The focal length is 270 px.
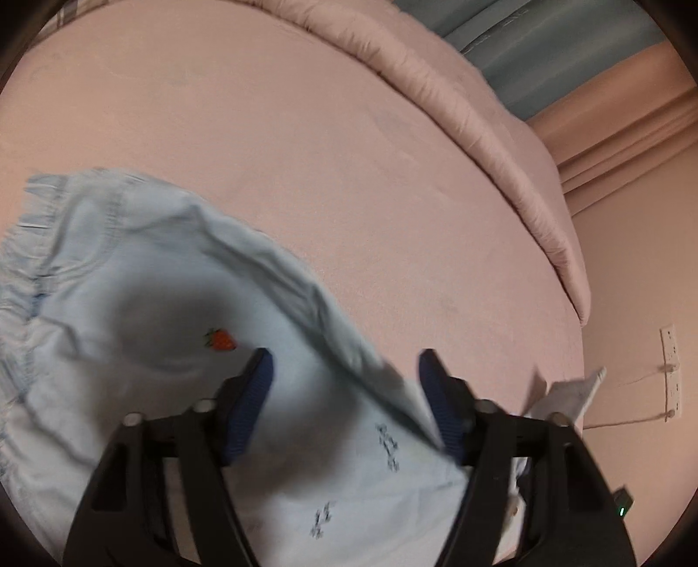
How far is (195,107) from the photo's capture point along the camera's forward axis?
167 mm

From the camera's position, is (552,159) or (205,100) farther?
(552,159)

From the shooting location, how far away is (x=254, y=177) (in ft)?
0.60

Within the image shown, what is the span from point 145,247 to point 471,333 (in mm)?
302

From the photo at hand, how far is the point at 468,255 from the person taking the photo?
312 mm

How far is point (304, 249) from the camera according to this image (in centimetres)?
18.7

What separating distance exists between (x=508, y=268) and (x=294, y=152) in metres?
0.36

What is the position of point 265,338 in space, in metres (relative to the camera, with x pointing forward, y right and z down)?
(0.152, -0.051, 0.032)

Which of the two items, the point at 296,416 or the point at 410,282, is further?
the point at 410,282

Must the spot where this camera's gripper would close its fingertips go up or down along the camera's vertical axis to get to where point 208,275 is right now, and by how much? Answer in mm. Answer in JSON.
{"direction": "up", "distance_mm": 41}

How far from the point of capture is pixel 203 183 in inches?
6.20

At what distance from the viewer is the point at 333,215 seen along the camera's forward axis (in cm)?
21.2

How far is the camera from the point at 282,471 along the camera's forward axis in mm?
128

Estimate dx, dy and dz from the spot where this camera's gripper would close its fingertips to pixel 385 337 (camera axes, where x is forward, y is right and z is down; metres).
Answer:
(0.071, 0.027, 0.005)

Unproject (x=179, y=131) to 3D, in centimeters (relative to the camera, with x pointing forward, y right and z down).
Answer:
(15.4, -13.7, -12.3)

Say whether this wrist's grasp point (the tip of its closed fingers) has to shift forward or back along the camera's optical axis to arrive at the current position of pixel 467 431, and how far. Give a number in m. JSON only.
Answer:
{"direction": "back", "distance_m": 0.064}

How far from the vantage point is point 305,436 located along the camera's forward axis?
144mm

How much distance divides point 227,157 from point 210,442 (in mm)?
191

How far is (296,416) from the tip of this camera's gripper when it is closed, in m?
0.06

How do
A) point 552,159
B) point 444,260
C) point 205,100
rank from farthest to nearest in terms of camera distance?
1. point 552,159
2. point 444,260
3. point 205,100

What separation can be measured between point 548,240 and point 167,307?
714 millimetres

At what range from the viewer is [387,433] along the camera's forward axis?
0.17 meters

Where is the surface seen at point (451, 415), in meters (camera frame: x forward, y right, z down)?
(0.075, 0.033, 0.042)

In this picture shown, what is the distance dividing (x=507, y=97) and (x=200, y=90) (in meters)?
1.24

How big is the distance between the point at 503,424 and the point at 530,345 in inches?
15.21

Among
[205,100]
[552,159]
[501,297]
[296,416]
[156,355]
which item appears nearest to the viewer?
[156,355]

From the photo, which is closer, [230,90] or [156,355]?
[156,355]
